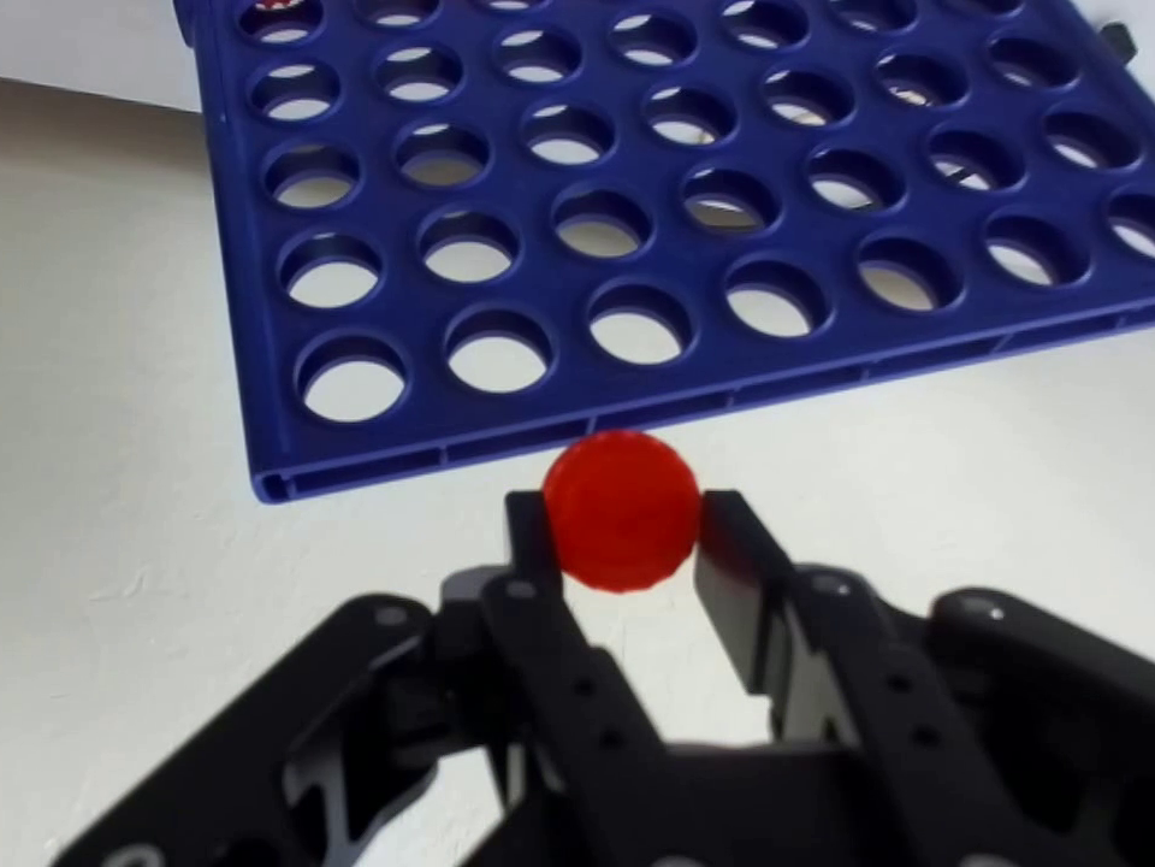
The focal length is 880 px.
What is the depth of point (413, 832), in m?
0.338
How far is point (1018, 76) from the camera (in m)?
0.266
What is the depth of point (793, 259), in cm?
21.9
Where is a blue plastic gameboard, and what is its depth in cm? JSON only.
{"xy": [686, 260], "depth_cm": 21.9}
